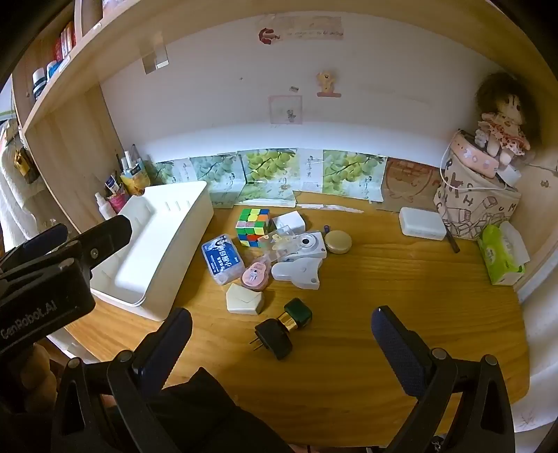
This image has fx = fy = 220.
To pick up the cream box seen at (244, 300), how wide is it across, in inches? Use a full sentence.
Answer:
To fit around the cream box seen at (244, 300), the fingers should spread 1.7 inches.
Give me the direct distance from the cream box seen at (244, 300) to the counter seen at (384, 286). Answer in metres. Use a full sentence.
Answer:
The actual distance between the cream box seen at (244, 300) and the counter seen at (384, 286) is close to 0.236 metres.
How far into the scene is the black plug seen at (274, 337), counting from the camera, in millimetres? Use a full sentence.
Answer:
The camera is separated from the black plug seen at (274, 337) by 281 millimetres.
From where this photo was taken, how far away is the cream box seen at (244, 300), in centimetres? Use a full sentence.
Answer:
Seen from the camera, the cream box seen at (244, 300) lies at a depth of 32.4 centimetres.
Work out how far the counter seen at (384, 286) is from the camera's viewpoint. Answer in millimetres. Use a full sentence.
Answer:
Seen from the camera, the counter seen at (384, 286) lies at a depth of 341 millimetres.
